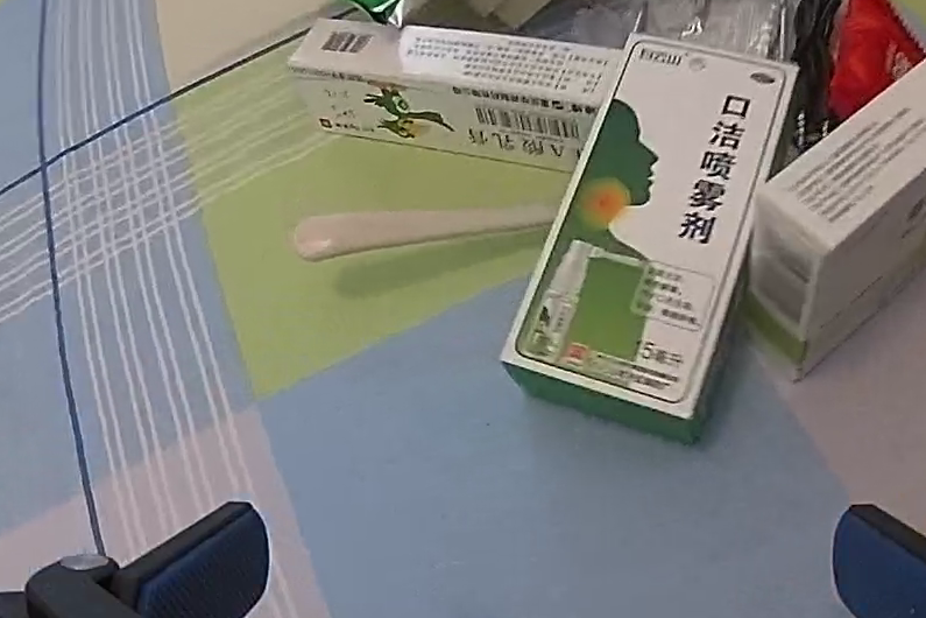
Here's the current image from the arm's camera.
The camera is 0.241 metres above the table.
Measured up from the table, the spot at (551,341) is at 0.033 metres.
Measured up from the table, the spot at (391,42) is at 0.035 metres.
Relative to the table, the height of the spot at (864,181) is 0.071 metres.
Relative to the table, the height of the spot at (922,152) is 0.071 metres.
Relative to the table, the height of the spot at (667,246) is 0.039 metres.
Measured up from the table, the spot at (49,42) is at 0.000 metres.
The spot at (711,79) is 0.047 metres above the table.
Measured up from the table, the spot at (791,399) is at 0.000 metres.
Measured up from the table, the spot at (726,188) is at 0.042 metres.
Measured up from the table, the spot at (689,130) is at 0.044 metres.
